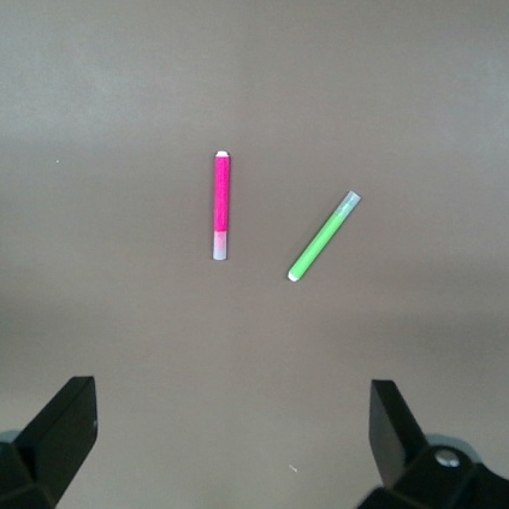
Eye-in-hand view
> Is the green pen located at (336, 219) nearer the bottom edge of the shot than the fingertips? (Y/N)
N
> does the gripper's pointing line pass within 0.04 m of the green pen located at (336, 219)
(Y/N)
N
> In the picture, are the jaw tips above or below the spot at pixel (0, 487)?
above
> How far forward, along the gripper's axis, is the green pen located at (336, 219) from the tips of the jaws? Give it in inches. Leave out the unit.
16.2
